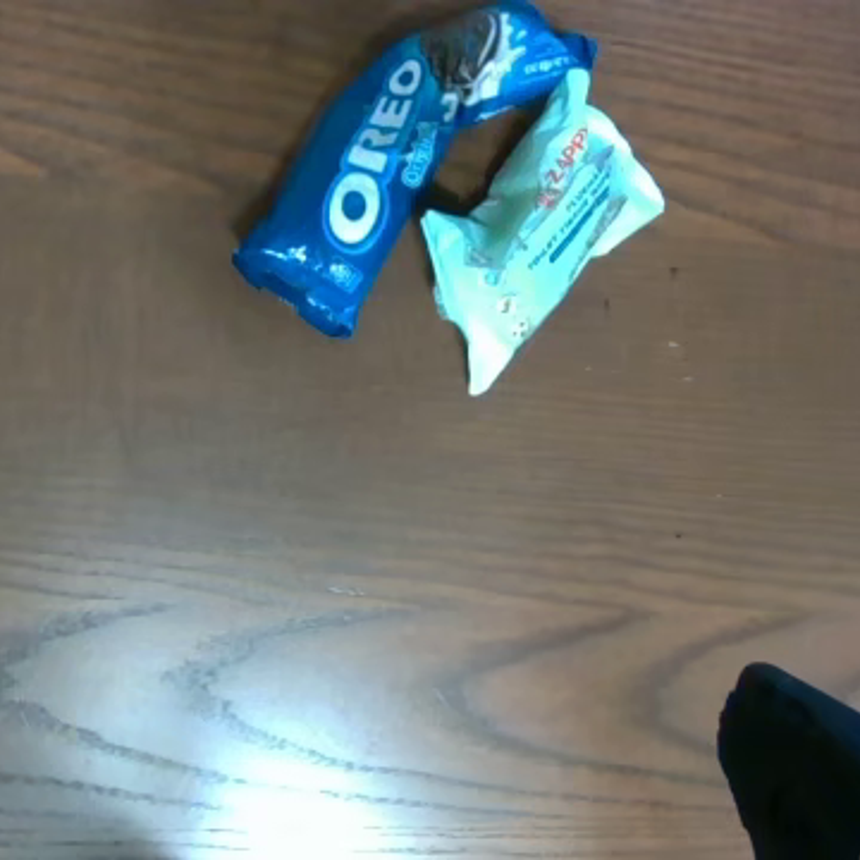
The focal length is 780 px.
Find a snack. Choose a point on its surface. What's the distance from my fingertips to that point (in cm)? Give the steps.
Where the fingertips would meet: pixel (342, 706), depth ≈ 9.5 cm
Snack: pixel (574, 194), depth ≈ 32.0 cm
Ahead = object depth − fingertip depth = 32.0 − 9.5 = 22.5 cm
Right of the fingertips ≈ 9.4 cm
Down from the fingertips ≈ -13.2 cm
Distance = √(ahead² + right² + down²) = √(22.5² + 9.4² + (-13.2)²) = 27.7 cm
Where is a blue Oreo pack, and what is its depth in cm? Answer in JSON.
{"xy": [483, 63], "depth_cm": 31.7}
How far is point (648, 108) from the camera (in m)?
0.373
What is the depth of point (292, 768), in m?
0.349
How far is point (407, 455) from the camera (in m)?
0.356
